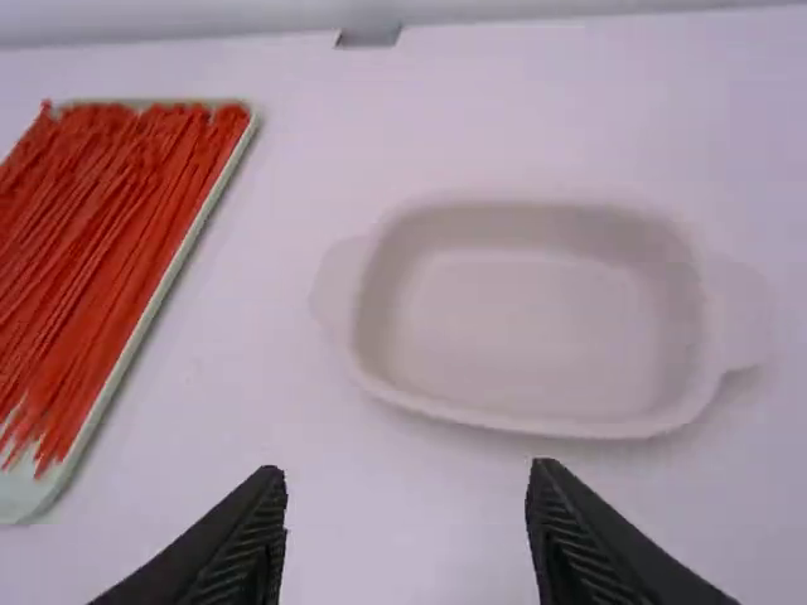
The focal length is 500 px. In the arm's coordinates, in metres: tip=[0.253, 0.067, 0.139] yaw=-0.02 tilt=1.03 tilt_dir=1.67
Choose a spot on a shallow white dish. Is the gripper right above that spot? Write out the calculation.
Shallow white dish: pixel (568, 320)
Going straight down, the gripper lands at: (478, 567)
Gap right in the picture ≈ 0.063 m
Gap up in the picture ≈ 0.131 m
Picture right, in the arm's axes = (cos(yaw), sin(yaw)) = (cos(-0.02), sin(-0.02)) = (1.000, -0.020)
Picture up, in the arm's axes = (-sin(yaw), cos(yaw)) = (0.020, 1.000)
Move = gap right × picture right + gap up × picture up = 0.063 × (1.000, -0.020) + 0.131 × (0.020, 1.000) = (0.066, 0.130) m
Goal = tip + move = (0.253, 0.067) + (0.066, 0.130) = (0.319, 0.197) m
Length of the move = √(0.066² + 0.130²) = 0.146 m
Lined up (within 0.02 m)? 0.146 ≥ 0.02, so no
